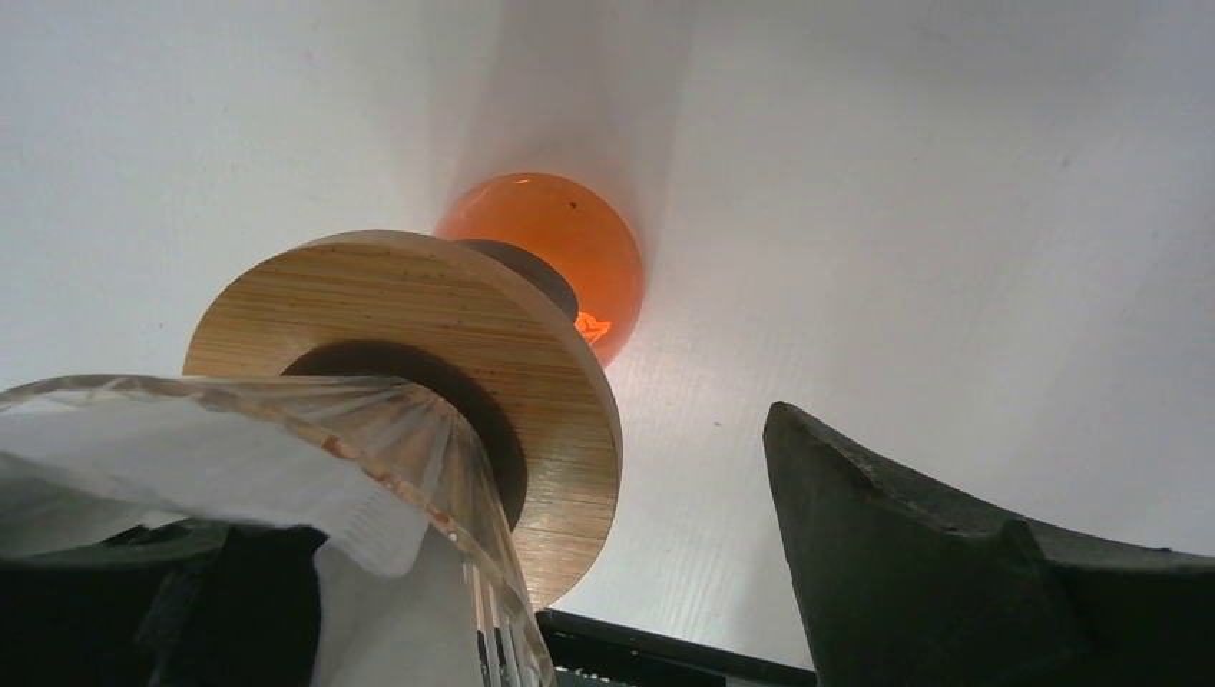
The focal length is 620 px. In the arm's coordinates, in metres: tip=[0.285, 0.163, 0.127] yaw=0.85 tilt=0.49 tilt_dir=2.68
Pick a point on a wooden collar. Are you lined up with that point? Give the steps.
Wooden collar: at (430, 309)
Where the gripper would land: (606, 413)
Offset right in the picture ~ -0.030 m
Offset up in the picture ~ 0.033 m
Picture right, in the arm's axes = (cos(yaw), sin(yaw)) = (cos(0.85), sin(0.85)) = (0.660, 0.751)
Picture up, in the arm's axes = (-sin(yaw), cos(yaw)) = (-0.751, 0.660)
Move = offset right * picture right + offset up * picture up = -0.030 * (0.660, 0.751) + 0.033 * (-0.751, 0.660) = (-0.045, -0.001) m
Target = tip + move = (0.285, 0.163) + (-0.045, -0.001) = (0.240, 0.162) m
Length of the move = sqrt((-0.045)**2 + (-0.001)**2) = 0.045 m
Lined up (within 0.02 m)? 0.045 >= 0.02, so no
